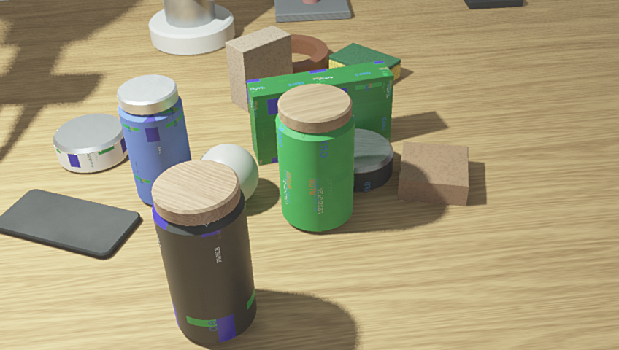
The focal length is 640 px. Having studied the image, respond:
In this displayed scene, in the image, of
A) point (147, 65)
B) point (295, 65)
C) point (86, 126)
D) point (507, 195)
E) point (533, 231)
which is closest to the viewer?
point (533, 231)

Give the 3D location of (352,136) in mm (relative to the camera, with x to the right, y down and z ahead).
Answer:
(41, -37, 611)

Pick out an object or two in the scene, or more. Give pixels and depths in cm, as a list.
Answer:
- jar (316, 156): 59.4 cm

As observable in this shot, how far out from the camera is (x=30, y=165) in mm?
764

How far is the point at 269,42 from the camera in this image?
81.6 centimetres

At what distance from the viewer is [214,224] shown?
0.471 m

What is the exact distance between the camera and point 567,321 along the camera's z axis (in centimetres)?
55.8

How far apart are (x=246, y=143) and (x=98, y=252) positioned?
0.779 ft

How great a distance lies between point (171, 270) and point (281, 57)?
0.416 m

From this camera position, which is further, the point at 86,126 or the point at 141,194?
the point at 86,126

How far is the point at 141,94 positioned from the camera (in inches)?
24.74

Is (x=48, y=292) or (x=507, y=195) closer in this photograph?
(x=48, y=292)

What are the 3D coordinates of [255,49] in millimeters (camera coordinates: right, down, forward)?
(-67, -158, 806)

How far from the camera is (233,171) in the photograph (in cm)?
49.5

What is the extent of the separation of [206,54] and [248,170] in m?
0.387

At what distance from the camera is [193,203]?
0.465 metres

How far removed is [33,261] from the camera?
63.4 cm

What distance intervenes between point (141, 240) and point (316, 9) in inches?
22.82
